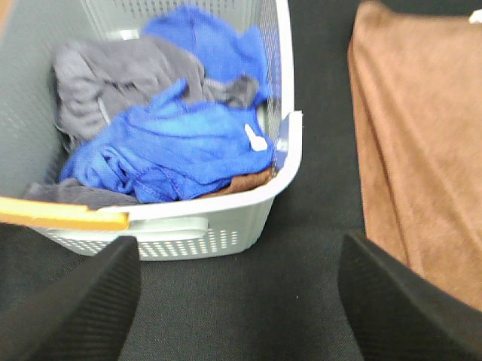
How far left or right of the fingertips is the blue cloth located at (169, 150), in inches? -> 2.7 inches left
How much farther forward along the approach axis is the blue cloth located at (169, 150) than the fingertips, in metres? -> 0.266 metres
